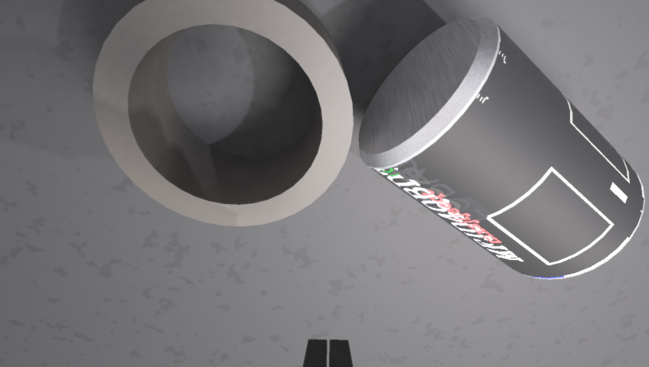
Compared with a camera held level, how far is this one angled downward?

59°

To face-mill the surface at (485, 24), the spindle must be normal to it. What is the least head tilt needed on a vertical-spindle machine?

81°

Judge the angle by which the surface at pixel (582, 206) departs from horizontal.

16°

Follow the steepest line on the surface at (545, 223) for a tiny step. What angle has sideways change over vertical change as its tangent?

86°

